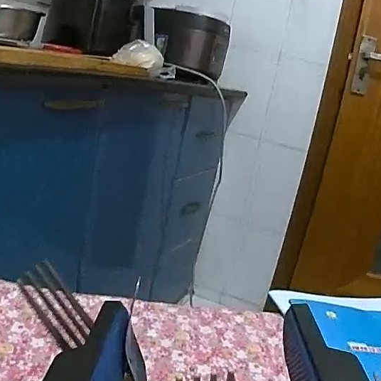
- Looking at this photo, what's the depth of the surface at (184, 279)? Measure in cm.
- about 152.1 cm
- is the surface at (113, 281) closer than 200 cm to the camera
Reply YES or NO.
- YES
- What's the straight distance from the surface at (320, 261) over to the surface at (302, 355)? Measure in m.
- about 1.336 m
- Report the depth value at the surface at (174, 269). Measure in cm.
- about 139.7 cm
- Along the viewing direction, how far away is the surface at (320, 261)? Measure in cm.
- about 135.7 cm
